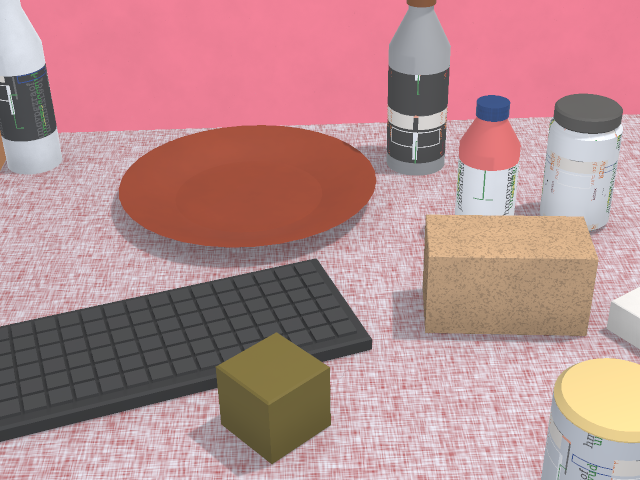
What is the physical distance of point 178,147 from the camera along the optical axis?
107.4cm

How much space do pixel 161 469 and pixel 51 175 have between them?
48.4cm

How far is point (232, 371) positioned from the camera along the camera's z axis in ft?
2.23

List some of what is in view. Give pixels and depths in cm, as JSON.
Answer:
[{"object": "bottle", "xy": [488, 161], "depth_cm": 87.1}, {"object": "plate", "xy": [247, 186], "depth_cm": 102.3}]

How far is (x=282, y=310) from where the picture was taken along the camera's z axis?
2.654ft

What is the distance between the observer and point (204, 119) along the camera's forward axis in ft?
4.08

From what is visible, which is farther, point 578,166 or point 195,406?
point 578,166

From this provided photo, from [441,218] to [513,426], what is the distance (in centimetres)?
19.2

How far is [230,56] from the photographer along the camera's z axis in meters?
1.20

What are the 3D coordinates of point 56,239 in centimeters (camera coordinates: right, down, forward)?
(-25.8, 0.0, 94.6)

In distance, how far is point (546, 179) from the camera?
36.61 inches

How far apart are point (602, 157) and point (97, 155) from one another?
0.56 metres

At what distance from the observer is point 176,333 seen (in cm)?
78.4

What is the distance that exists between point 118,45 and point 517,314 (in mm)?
644

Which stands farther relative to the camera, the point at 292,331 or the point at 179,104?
the point at 179,104

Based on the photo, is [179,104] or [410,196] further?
[179,104]

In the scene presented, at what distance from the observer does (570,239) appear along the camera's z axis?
78.3 centimetres

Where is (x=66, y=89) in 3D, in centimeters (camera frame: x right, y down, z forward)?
(-31.9, -18.9, 121.4)
